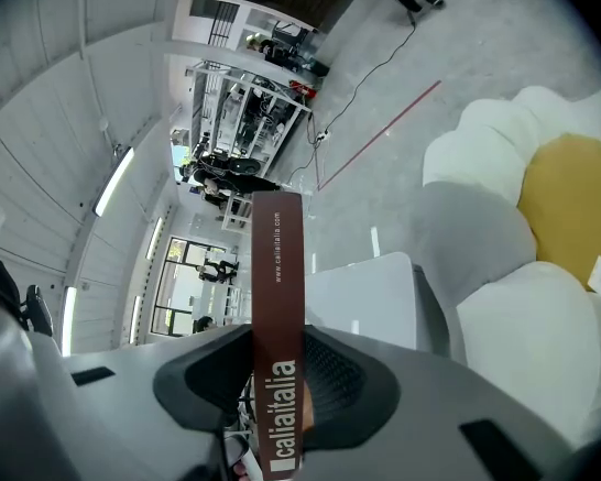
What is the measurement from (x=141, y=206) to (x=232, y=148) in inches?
104.77

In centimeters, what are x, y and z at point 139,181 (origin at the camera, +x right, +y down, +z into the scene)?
(-346.8, -136.9, 265.2)

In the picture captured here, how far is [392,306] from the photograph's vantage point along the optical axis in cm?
32.3

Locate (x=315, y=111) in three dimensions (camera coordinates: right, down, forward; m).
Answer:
(0.247, -1.810, 2.090)

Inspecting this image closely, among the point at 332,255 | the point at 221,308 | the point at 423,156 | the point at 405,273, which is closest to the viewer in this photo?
the point at 405,273

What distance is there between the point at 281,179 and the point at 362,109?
1792mm

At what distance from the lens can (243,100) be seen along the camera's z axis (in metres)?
2.074

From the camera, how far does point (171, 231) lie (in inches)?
168.53

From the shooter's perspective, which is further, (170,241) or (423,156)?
(170,241)

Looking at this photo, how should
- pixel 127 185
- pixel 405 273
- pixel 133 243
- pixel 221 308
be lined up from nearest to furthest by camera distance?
pixel 405 273, pixel 221 308, pixel 127 185, pixel 133 243

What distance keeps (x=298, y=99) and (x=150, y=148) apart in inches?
128.60

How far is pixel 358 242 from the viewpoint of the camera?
1.012 metres

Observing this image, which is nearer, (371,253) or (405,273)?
(405,273)

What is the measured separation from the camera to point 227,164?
7.008 feet

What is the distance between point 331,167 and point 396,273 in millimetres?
1330

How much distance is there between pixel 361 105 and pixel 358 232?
112.9 centimetres

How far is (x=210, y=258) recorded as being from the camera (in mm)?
4828

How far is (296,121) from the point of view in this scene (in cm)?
277.1

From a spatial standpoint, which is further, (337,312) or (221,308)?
(221,308)

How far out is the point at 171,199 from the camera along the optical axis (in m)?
4.247

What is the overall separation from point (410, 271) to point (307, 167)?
1.850 meters

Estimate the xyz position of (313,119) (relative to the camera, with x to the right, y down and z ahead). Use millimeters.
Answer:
(207, -1663, 2080)

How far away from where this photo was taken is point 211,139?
8.931 feet
